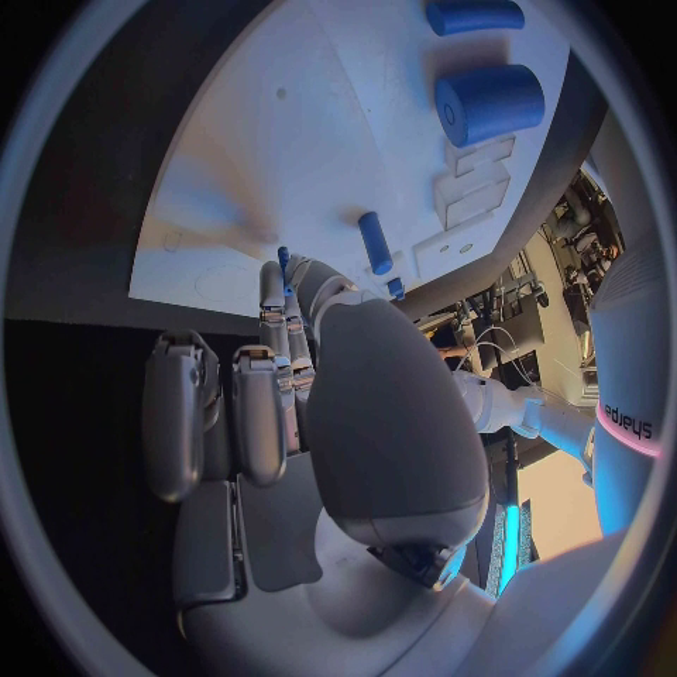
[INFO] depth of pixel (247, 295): 210 millimeters
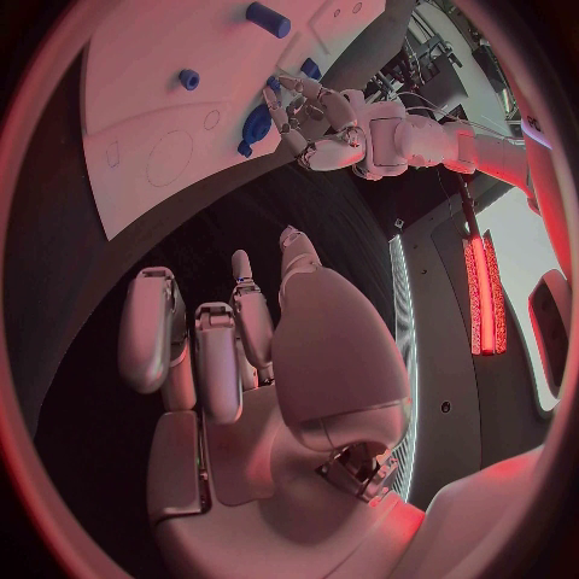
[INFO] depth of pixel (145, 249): 210 millimeters
